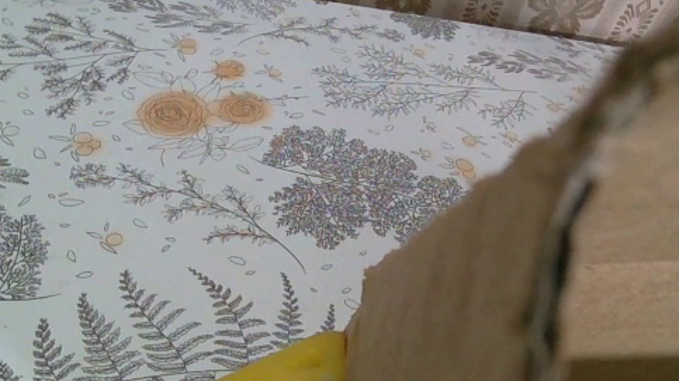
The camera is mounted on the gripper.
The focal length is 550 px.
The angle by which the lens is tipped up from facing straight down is 42 degrees.
